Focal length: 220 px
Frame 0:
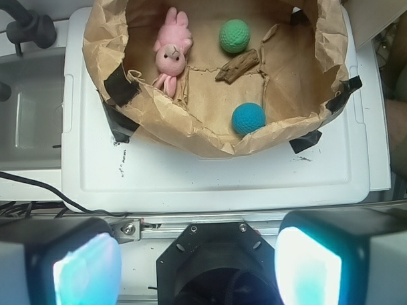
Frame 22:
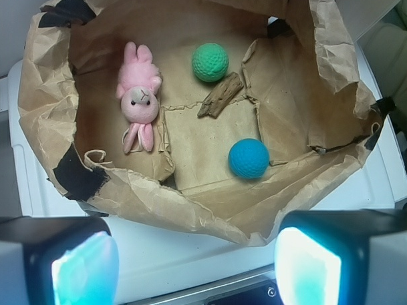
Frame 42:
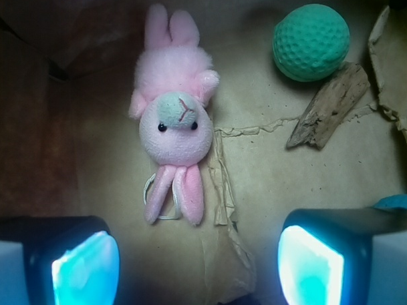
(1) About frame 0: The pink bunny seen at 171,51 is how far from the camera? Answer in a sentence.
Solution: The camera is separated from the pink bunny seen at 171,51 by 260 mm.
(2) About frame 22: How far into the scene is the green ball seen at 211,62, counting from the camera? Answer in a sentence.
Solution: The estimated depth of the green ball seen at 211,62 from the camera is 224 mm.
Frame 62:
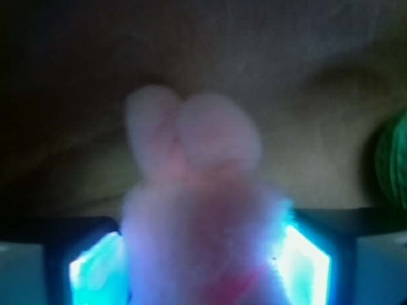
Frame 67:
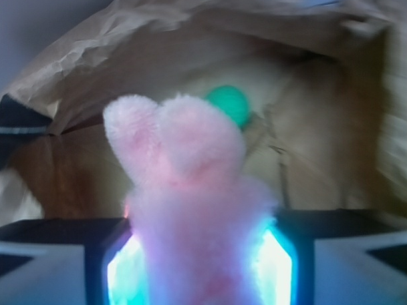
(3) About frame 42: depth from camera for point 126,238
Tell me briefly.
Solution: The range from the camera to point 126,238 is 121 mm.
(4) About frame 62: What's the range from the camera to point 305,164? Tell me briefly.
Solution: The photo places point 305,164 at a depth of 78 mm.
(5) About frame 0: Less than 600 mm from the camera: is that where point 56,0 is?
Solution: Yes.
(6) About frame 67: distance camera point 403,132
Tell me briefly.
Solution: The range from the camera to point 403,132 is 107 mm.
